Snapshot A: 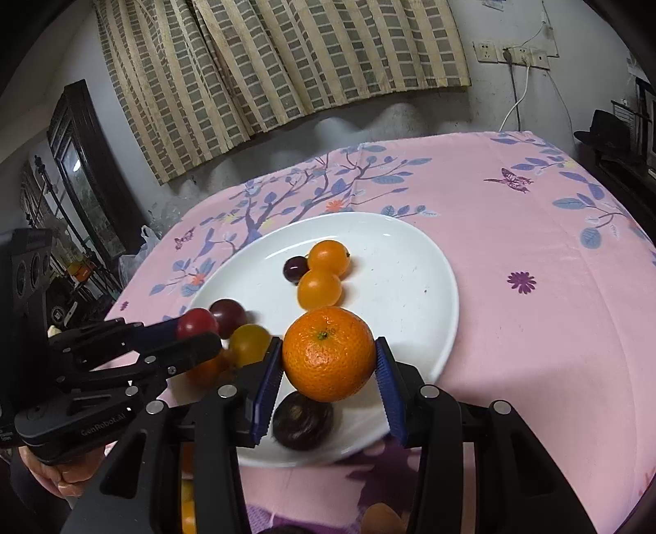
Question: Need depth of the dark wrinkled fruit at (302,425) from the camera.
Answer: approximately 123 mm

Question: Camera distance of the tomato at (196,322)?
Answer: approximately 168 mm

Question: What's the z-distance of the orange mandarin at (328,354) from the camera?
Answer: approximately 99 mm

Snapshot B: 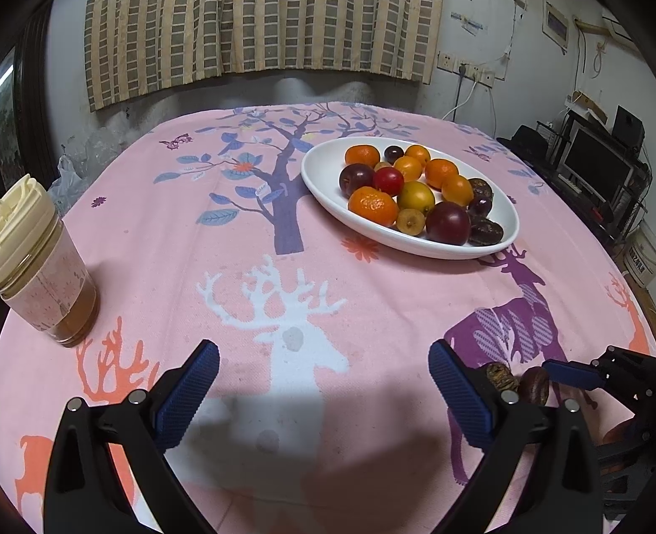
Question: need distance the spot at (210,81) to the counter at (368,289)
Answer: approximately 1056 mm

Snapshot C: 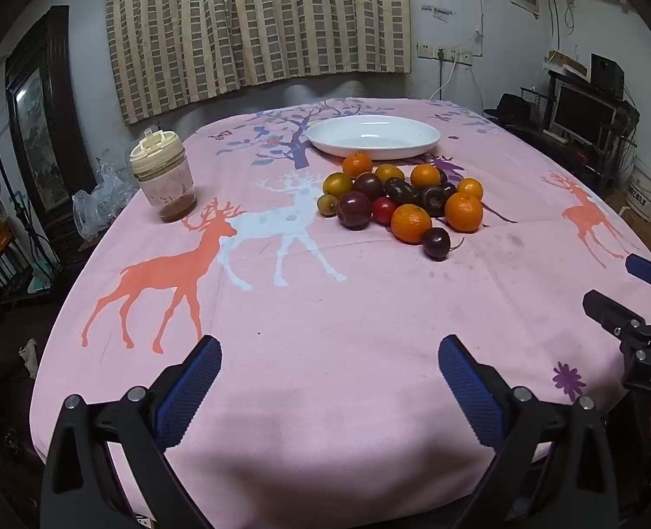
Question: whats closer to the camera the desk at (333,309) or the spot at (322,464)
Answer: the spot at (322,464)

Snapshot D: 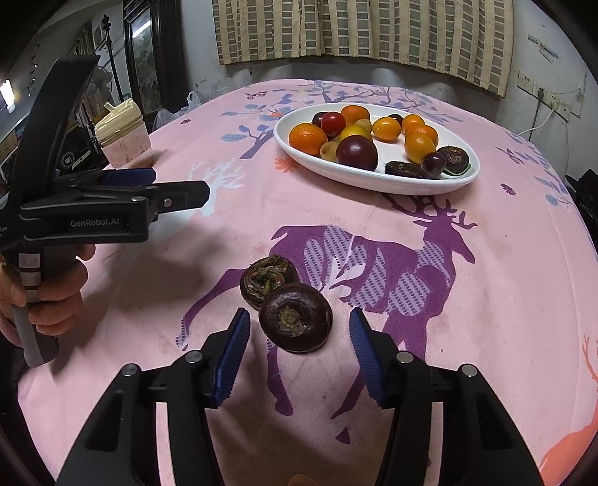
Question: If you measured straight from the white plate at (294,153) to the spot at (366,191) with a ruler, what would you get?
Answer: approximately 75 mm

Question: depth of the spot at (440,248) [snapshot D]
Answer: approximately 158 mm

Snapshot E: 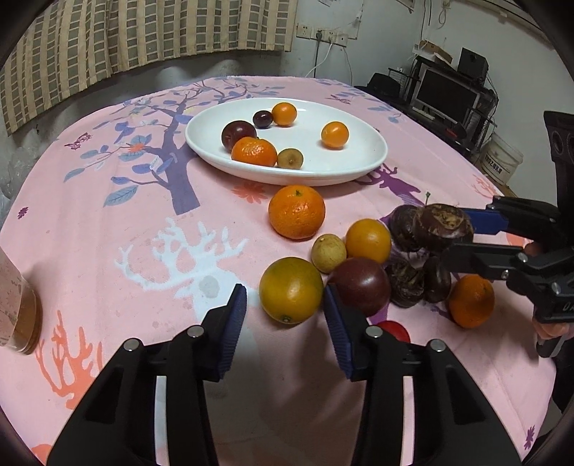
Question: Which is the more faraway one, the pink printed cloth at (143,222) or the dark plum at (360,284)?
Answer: the pink printed cloth

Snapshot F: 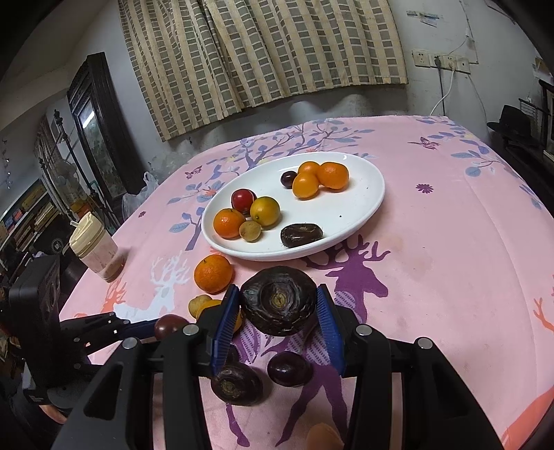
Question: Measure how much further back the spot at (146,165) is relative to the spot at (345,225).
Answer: approximately 1188 mm

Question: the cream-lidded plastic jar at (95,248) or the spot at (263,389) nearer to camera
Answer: the spot at (263,389)

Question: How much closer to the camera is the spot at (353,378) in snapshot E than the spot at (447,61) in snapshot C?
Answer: 932 mm

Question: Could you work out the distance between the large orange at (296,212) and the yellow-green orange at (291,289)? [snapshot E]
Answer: approximately 64 mm

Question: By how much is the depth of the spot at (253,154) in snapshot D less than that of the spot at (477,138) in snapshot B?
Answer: 283 mm

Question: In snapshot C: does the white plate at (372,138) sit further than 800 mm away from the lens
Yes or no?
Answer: no

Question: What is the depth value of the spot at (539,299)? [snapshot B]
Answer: approximately 193 mm

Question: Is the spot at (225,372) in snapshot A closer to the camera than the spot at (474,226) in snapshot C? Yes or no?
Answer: yes

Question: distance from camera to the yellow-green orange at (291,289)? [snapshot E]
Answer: approximately 110 mm

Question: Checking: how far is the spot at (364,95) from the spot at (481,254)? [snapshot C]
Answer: approximately 1218 mm

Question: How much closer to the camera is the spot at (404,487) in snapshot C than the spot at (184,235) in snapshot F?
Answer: 232 mm

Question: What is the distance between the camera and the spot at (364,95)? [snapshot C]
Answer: approximately 1128 mm

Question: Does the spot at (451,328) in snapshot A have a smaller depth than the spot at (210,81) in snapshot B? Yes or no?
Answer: yes

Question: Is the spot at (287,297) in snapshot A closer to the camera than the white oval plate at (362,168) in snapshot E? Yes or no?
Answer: no

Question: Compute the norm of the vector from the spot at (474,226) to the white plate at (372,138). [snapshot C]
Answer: approximately 330 mm

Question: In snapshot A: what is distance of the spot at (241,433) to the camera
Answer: approximately 63 mm

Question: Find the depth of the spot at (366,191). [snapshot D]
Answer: approximately 204 mm

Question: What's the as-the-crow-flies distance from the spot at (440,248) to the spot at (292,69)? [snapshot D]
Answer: approximately 1205 mm

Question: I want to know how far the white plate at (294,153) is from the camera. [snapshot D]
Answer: approximately 194 mm

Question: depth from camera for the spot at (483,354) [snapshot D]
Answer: approximately 102 mm

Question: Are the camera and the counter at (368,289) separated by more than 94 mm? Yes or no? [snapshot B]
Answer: yes

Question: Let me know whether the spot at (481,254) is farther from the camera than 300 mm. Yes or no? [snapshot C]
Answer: no

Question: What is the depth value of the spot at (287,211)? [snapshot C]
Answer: approximately 324 mm

